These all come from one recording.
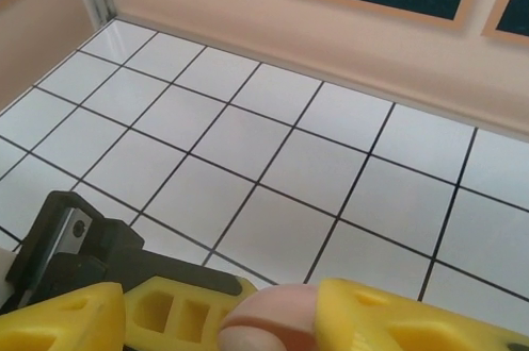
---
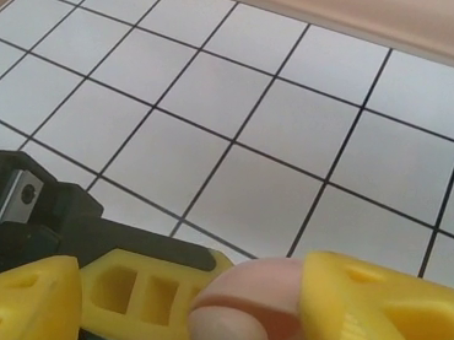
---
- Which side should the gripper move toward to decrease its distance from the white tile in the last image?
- right
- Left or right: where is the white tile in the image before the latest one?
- right
